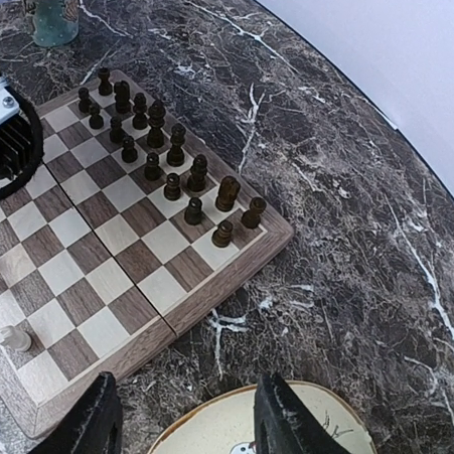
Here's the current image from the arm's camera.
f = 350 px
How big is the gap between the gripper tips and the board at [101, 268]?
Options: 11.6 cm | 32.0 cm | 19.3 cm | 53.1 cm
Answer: 19.3 cm
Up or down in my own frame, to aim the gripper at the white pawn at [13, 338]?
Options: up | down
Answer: down
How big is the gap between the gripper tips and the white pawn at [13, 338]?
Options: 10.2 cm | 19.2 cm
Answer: 19.2 cm
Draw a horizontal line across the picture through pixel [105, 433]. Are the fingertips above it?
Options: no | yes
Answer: yes
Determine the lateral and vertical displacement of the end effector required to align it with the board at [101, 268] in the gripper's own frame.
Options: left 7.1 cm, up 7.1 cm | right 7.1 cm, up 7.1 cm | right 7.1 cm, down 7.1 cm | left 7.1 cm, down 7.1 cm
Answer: left 7.1 cm, down 7.1 cm
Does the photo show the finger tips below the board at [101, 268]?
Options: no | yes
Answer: yes
